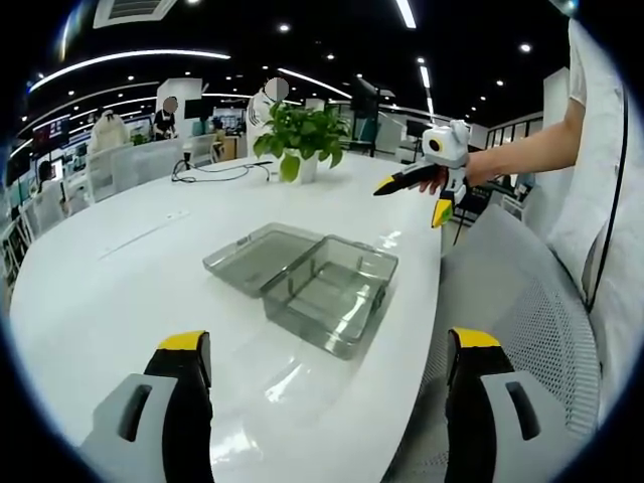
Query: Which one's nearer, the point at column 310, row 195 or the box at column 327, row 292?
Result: box at column 327, row 292
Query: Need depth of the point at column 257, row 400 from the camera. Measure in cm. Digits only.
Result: 14.4
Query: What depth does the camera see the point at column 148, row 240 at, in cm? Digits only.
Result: 33.2
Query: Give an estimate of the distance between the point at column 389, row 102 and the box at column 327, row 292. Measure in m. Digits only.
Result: 6.014
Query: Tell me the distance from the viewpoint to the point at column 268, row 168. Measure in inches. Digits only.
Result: 36.9
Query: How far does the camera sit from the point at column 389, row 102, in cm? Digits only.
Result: 464.6
